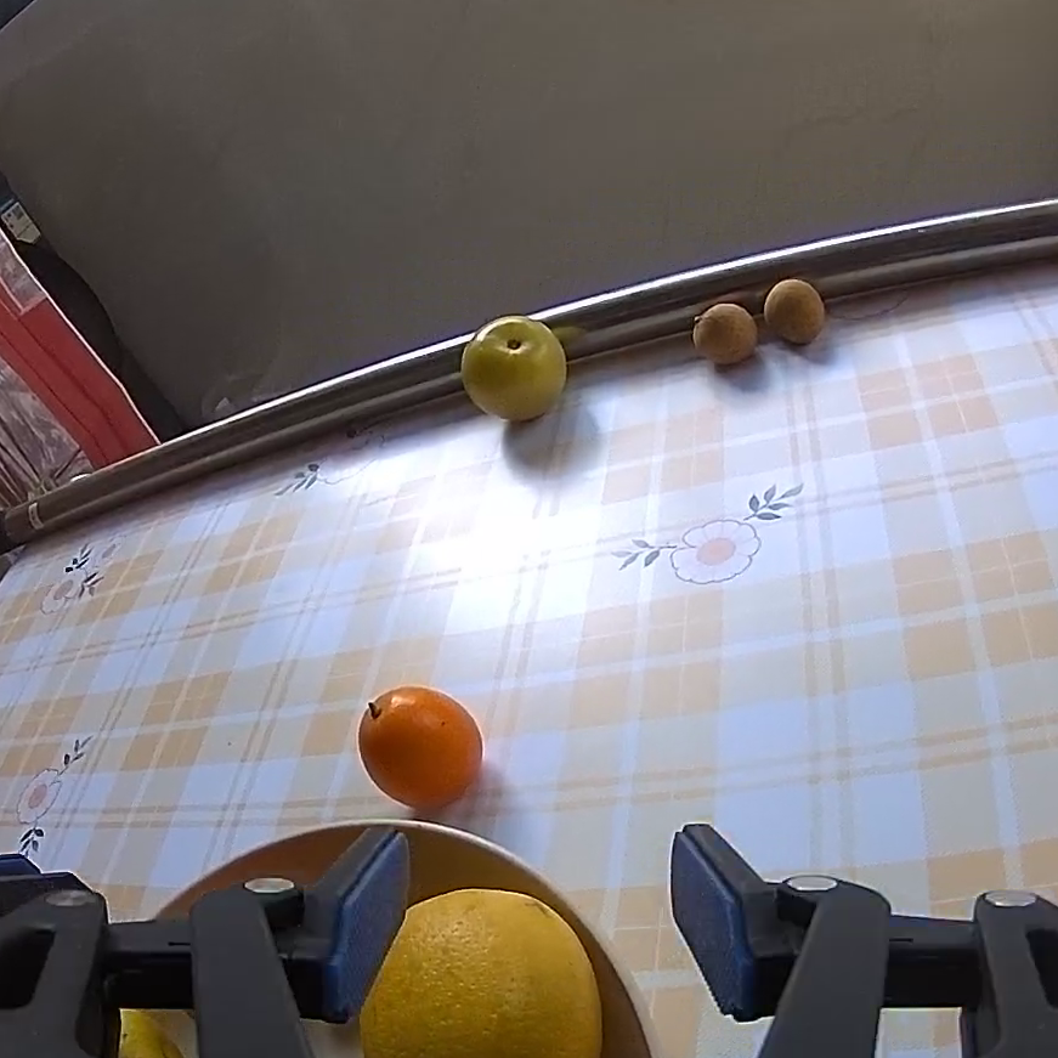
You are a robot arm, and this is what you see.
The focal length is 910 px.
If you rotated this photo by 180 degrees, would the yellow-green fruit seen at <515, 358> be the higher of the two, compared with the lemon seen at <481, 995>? no
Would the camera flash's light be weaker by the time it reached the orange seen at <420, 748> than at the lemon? yes
